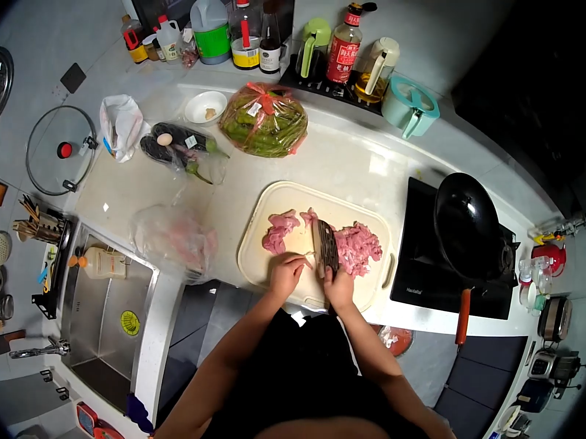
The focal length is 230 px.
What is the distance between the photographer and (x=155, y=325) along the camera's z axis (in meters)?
0.546

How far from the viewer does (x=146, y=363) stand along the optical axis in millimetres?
503

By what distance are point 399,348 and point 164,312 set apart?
128.3 cm

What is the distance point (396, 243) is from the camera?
661mm

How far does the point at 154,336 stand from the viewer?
21.01 inches

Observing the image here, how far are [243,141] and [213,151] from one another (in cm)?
10.2

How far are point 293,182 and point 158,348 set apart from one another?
0.678 m

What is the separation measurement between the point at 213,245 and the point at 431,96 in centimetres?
72.9

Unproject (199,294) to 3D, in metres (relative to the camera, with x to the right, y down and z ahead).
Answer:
(-0.648, 0.520, 1.411)

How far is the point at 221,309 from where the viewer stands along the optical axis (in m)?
1.306

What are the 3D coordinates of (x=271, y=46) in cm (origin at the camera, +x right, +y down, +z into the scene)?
(-5.6, -51.7, 52.4)

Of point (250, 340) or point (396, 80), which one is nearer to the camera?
point (250, 340)

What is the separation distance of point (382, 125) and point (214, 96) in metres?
0.585

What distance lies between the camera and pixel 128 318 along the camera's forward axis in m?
0.734

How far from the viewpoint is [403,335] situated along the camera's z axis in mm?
1120

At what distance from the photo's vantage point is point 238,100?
621mm

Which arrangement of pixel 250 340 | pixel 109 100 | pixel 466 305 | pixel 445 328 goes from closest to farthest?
pixel 250 340 < pixel 466 305 < pixel 109 100 < pixel 445 328

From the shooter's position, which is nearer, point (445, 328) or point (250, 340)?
point (250, 340)

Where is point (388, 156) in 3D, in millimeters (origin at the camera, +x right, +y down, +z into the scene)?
(348, -227, 742)

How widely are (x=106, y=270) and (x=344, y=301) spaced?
851 millimetres

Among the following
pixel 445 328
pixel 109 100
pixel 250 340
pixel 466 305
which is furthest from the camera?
pixel 445 328

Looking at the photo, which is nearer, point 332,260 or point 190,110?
point 332,260

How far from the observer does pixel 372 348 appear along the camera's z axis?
0.368 meters
